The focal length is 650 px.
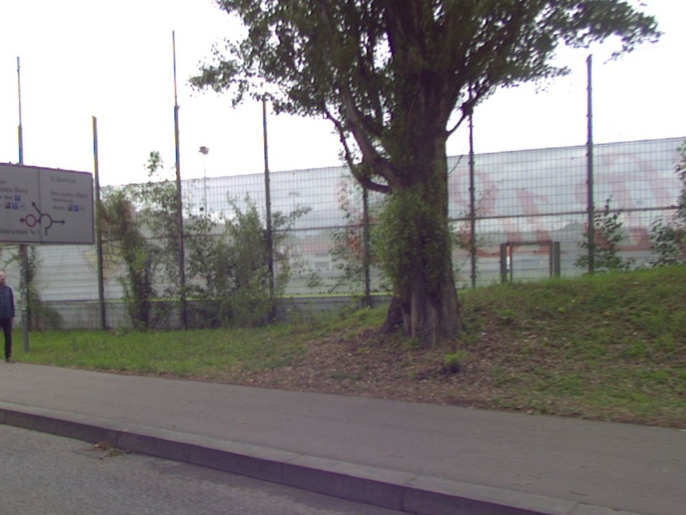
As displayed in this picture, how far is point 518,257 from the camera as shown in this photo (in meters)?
16.3

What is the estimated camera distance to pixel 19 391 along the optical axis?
8402 millimetres

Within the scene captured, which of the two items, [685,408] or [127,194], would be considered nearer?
[685,408]

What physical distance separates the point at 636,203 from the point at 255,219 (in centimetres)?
857

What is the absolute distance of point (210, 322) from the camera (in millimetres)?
17187

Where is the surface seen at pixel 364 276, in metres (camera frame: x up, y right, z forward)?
(-0.48, 0.47, 16.74)

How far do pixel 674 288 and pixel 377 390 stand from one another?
470 cm

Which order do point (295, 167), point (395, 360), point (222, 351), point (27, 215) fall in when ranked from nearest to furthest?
1. point (395, 360)
2. point (222, 351)
3. point (27, 215)
4. point (295, 167)

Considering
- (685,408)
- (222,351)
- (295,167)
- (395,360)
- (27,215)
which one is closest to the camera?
(685,408)

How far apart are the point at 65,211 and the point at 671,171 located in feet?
45.3

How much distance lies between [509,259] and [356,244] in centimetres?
359

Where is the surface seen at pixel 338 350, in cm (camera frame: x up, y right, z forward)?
(-140, -9, 1024)

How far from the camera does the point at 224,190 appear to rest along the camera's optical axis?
1735 centimetres

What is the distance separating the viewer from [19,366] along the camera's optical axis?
37.0ft

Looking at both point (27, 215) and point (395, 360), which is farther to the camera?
point (27, 215)

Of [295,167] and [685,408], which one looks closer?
[685,408]

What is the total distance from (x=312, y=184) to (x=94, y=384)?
30.2 feet

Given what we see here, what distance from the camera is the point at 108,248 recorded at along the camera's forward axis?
17883 mm

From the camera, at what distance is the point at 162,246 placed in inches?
695

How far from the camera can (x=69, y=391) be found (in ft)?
27.5

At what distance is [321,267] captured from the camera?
17.0 m

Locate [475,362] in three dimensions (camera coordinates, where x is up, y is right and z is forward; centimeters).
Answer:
(-136, 172, 907)

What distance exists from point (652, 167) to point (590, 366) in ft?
29.0
